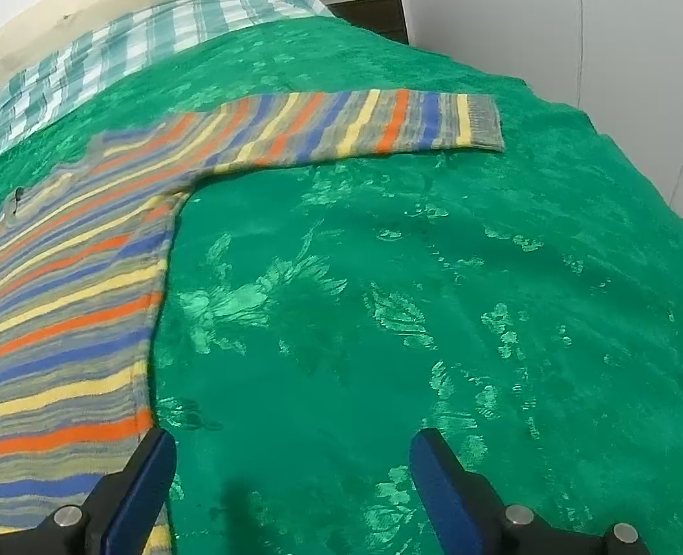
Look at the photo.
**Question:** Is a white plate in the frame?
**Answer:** Nope

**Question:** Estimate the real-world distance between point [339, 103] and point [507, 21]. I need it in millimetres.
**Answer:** About 1166 millimetres

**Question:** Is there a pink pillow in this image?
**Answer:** Nope

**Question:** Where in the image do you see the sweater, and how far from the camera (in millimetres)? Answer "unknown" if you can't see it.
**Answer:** [27, 352], 191 millimetres

